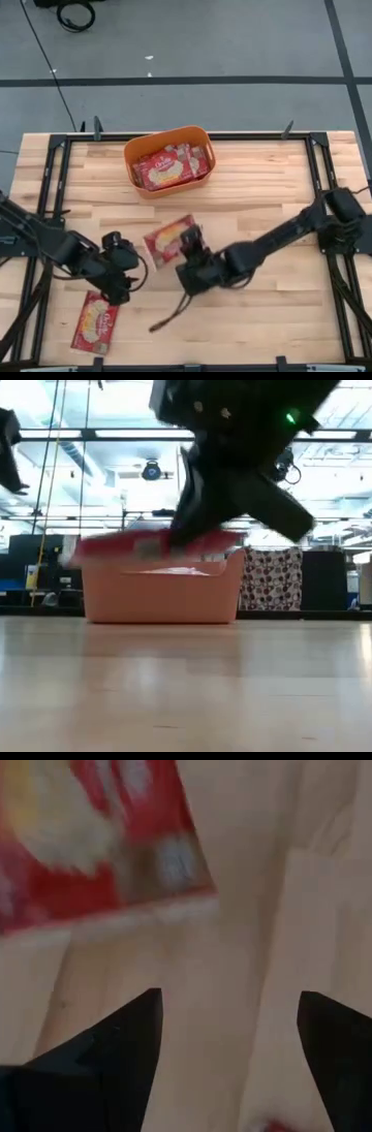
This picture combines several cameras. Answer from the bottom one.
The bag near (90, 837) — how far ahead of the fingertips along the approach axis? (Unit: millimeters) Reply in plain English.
Projected onto the approach axis, the distance from the fingertips to the bag near (90, 837) comes to 145 mm.
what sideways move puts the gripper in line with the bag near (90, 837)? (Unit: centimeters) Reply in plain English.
The sideways correction needed to align the end effector with the bag near (90, 837) is 8.9 cm left.
